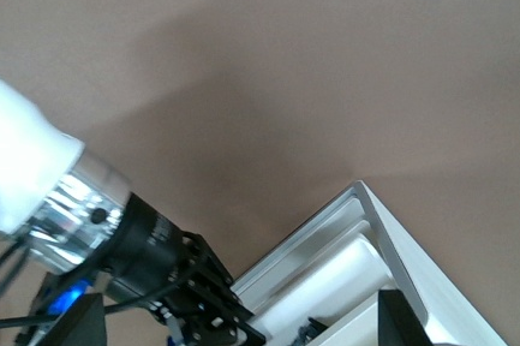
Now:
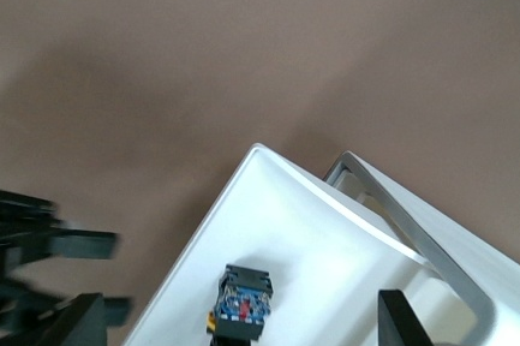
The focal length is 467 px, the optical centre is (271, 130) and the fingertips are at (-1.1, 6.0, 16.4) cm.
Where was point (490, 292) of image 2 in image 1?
[430, 306]
